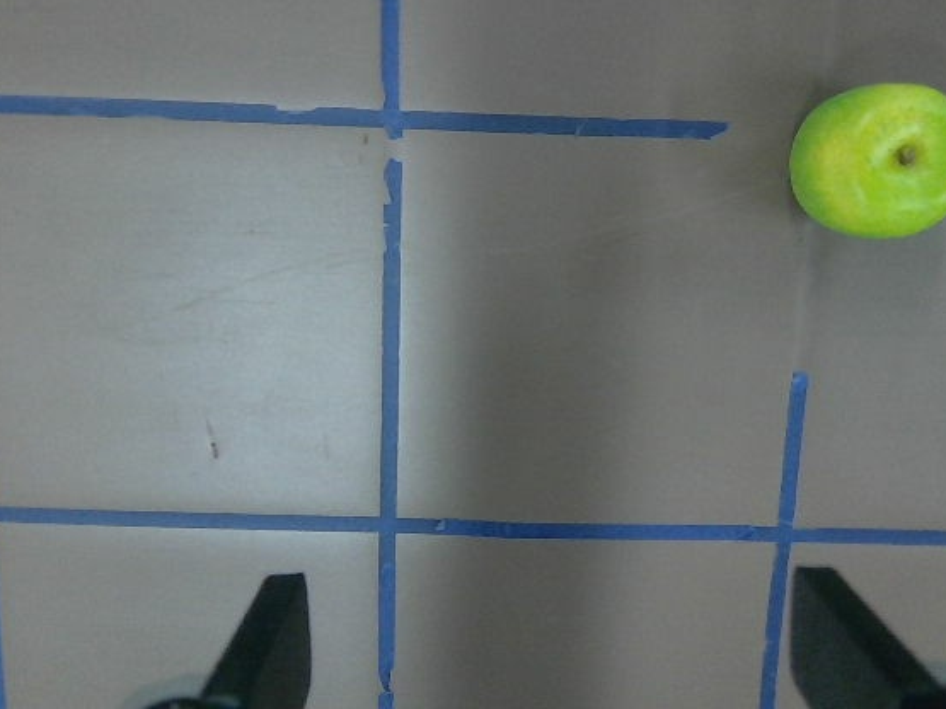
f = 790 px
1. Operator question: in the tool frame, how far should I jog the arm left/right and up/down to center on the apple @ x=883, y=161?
Right: 18.2 centimeters, up: 10.2 centimeters
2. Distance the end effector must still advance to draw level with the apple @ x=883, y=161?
23.4 centimeters
